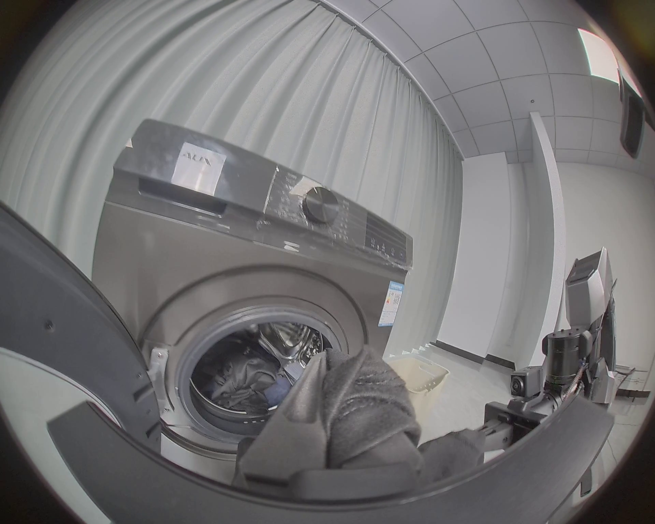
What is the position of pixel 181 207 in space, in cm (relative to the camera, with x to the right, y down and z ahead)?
(-17.7, -6.6, 17.2)

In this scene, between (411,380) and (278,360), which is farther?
(411,380)

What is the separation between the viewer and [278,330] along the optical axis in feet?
1.903

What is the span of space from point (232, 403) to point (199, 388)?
86mm

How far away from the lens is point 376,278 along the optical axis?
0.367 m

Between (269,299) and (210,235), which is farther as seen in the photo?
(269,299)

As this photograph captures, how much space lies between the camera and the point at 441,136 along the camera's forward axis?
1.747 metres

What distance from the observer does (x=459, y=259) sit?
210.0 cm

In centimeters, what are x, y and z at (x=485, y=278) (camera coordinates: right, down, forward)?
(202.5, 21.4, 180.0)

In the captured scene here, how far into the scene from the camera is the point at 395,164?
1.202 meters

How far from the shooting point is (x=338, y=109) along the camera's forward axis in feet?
2.893

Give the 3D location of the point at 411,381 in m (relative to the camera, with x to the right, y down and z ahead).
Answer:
(0.475, 0.676, 0.821)

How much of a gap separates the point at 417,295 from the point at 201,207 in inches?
69.00

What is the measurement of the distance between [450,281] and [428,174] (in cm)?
144.7

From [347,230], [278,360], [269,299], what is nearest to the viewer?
[269,299]

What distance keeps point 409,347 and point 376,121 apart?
6.864 ft

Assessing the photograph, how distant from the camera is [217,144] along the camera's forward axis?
18.6cm

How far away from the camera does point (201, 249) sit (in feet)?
0.634

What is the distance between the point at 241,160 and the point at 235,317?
218 mm

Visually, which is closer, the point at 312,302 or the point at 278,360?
the point at 312,302

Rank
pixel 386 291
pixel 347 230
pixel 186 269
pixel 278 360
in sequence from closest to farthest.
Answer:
pixel 186 269
pixel 347 230
pixel 386 291
pixel 278 360

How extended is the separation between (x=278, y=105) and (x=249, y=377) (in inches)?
43.26

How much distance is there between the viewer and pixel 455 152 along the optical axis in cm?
209.1
